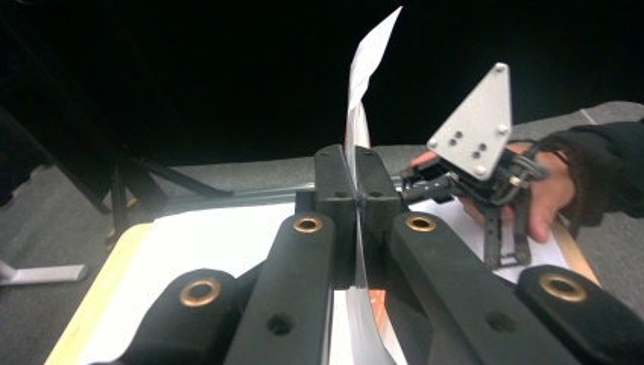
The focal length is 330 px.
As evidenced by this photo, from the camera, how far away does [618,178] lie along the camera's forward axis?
29.9cm

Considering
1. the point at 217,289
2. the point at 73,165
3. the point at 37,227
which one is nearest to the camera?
the point at 217,289

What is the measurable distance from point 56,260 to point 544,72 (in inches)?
80.18

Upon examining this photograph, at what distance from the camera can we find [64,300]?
127.8 centimetres

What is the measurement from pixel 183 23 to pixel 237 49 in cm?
18.2

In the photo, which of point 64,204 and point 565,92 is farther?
point 64,204

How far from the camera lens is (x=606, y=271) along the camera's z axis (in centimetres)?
103.1

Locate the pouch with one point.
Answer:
(369,58)

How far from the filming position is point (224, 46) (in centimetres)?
109.0

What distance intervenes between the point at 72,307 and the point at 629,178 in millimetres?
1625

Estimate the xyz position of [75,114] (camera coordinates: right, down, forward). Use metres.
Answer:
(-0.849, -0.234, 1.124)

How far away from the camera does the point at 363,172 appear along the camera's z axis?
0.327ft

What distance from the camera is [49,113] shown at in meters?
1.095

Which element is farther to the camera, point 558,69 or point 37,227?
point 37,227

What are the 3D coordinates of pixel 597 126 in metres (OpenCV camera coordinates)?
(0.270, -0.055, 0.321)

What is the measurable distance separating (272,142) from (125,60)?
0.585m

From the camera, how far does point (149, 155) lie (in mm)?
1428

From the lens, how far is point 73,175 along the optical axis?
1.209m
